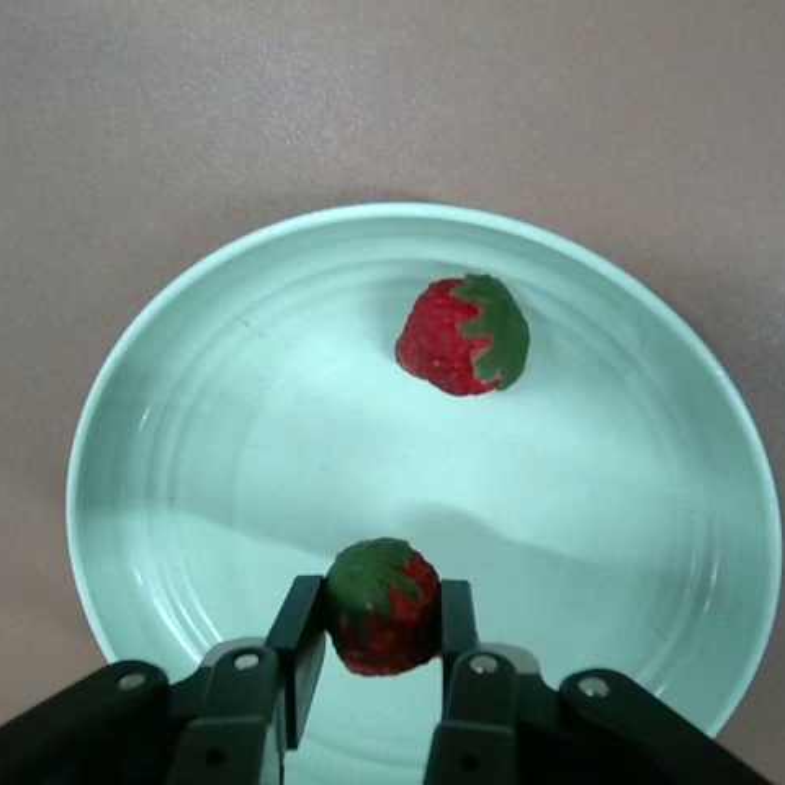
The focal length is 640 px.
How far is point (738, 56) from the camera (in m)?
0.16
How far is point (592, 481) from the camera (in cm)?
18.6
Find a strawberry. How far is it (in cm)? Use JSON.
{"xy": [380, 584], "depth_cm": 14.4}
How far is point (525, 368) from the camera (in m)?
0.18
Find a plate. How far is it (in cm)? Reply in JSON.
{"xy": [257, 437], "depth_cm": 19.4}
